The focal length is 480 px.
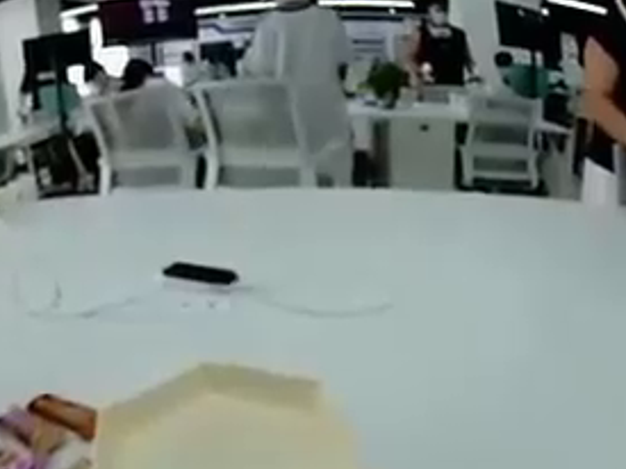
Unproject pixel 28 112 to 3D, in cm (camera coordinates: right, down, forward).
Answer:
(-248.8, -120.1, 373.1)

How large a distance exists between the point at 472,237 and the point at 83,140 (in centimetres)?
402.6

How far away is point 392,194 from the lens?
43.39 inches

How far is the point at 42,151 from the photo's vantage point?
3784mm

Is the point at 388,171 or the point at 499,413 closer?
the point at 499,413

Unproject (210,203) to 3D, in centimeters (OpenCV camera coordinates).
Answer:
(-22.6, -7.0, 106.0)

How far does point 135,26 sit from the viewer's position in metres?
2.636

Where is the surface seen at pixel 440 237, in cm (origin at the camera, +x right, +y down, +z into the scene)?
(22.8, 0.1, 84.1)

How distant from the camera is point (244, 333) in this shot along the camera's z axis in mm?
545

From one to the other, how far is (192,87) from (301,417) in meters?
1.768

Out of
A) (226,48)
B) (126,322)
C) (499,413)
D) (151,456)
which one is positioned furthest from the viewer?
(226,48)

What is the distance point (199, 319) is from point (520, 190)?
9.013 ft

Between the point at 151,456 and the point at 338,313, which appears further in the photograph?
the point at 338,313

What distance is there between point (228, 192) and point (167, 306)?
0.565m

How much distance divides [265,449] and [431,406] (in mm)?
164

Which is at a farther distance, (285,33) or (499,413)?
(285,33)

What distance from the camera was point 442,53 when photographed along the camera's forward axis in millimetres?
3783

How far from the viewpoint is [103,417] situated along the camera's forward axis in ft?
1.154

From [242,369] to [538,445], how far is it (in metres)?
0.285

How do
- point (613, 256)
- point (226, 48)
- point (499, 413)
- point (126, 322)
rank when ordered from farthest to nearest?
point (226, 48) → point (613, 256) → point (126, 322) → point (499, 413)

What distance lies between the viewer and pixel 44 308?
1.952ft

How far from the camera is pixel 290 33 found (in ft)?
7.270

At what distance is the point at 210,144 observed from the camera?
79.94 inches
